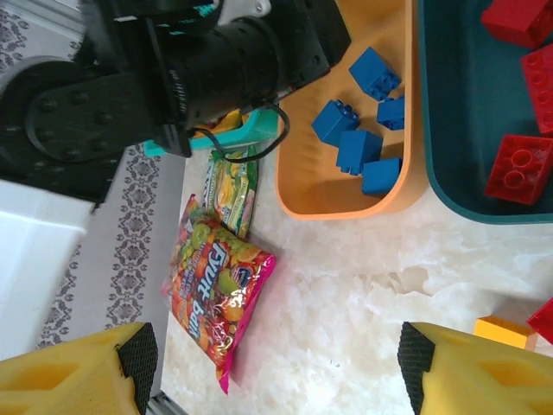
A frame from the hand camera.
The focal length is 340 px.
Suppose the picture is drawn on a screen starting at its bottom row. Which shows up first, the yellow brick located at x=490, y=328 or the red lego brick located at x=521, y=170?
The yellow brick
Stitching this image onto the left end of a panorama, would the yellow brick located at x=490, y=328 sit nearer the stitch line than the far edge?
Yes
If you pan a magnifier downward starting at the photo's top edge, which of the yellow brick located at x=490, y=328 or the red lego brick located at x=521, y=170 does it pass over first?
The red lego brick
